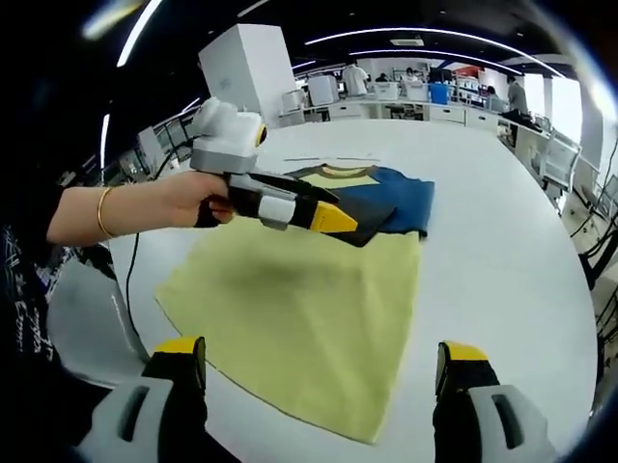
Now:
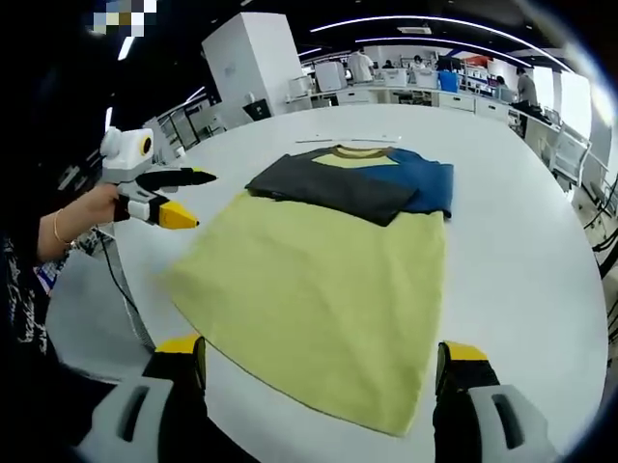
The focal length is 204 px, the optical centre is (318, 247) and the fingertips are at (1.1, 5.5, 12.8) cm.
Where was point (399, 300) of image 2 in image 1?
[372, 316]
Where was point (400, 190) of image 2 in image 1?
[378, 210]
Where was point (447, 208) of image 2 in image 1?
[423, 228]
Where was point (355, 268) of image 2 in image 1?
[331, 287]
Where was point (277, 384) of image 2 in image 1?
[255, 390]
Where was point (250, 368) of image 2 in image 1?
[231, 375]
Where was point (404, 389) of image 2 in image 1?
[374, 399]
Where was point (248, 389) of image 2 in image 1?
[229, 393]
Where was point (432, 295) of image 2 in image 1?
[403, 311]
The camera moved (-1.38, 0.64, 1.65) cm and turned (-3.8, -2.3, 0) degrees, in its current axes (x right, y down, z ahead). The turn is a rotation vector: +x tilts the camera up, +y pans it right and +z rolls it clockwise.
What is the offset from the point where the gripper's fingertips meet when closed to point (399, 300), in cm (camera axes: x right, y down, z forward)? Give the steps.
Match in image 1: (372, 316)
Lens distortion: too large to triangulate
Depth by eye ≈ 16.3 cm
Right of the camera ≈ 7.0 cm
Down from the camera ≈ 4.6 cm
Offset = (right, down, depth) − fingertips = (7.0, 4.6, 16.3) − (1.1, 5.5, 12.8) = (5.9, -0.9, 3.5) cm
If I closed now, would that point be between the fingertips? no
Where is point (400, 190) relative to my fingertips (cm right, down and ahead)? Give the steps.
Match in image 1: (378, 210)
Lens distortion: too large to triangulate
Depth by eye ≈ 26.1 cm
Right of the camera ≈ 11.5 cm
Down from the camera ≈ -8.0 cm
Offset = (right, down, depth) − fingertips = (11.5, -8.0, 26.1) − (1.1, 5.5, 12.8) = (10.4, -13.5, 13.3) cm
If I closed now, would that point be between the fingertips? no
